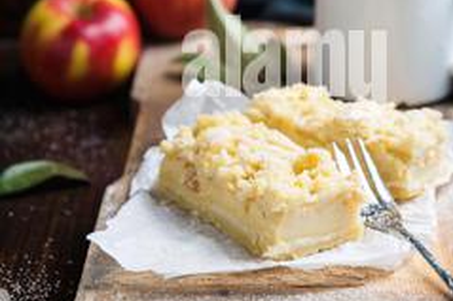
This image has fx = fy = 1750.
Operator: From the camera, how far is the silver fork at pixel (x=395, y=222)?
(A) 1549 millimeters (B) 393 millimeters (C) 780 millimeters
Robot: C
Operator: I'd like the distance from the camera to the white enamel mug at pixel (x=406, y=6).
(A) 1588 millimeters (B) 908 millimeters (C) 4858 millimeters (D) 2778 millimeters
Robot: B
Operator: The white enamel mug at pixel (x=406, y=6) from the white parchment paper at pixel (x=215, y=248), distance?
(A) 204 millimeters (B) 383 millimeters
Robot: A
